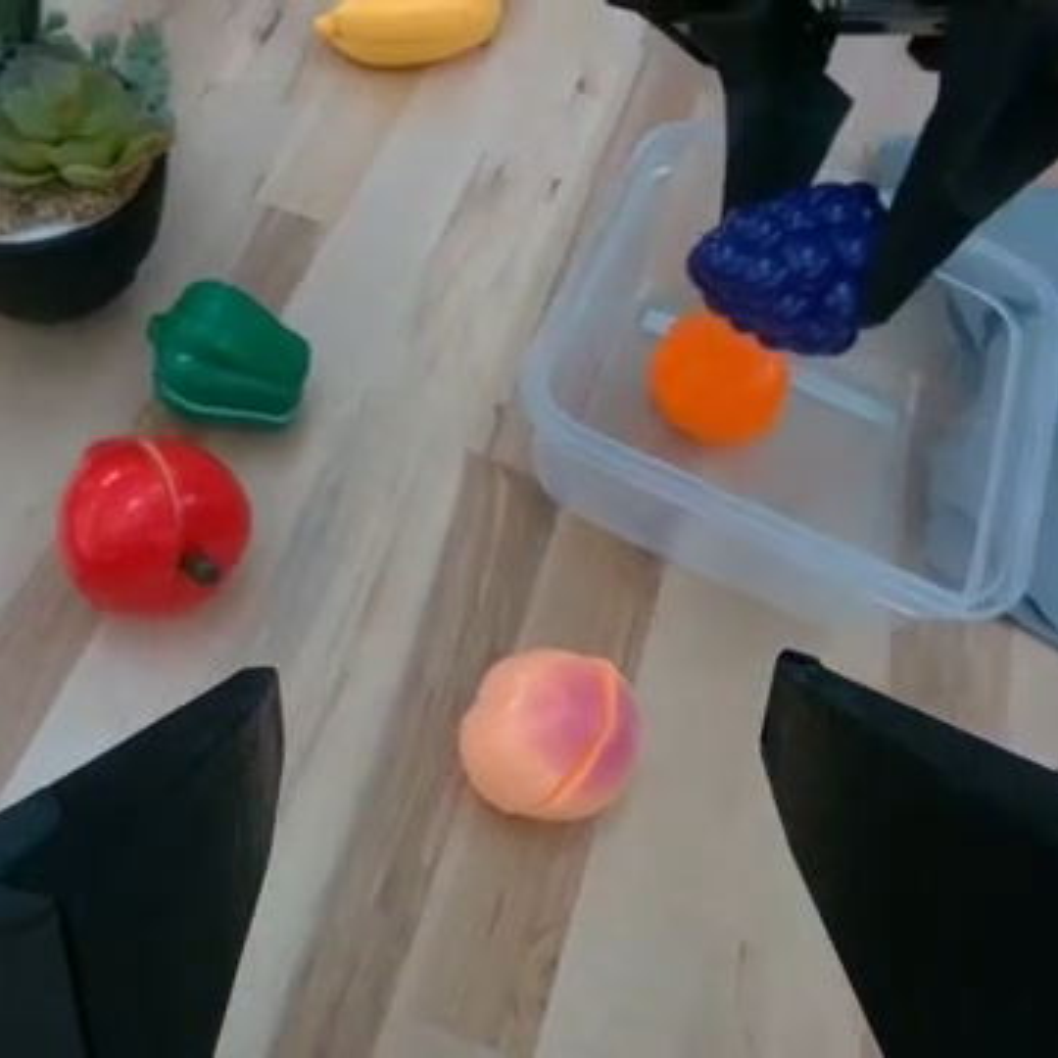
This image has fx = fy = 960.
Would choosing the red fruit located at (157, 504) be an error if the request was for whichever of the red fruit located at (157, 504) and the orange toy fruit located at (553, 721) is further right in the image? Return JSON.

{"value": "yes"}

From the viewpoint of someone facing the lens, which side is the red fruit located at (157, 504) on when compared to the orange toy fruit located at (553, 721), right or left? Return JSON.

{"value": "right"}

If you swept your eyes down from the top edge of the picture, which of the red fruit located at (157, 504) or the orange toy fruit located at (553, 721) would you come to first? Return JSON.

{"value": "the red fruit"}

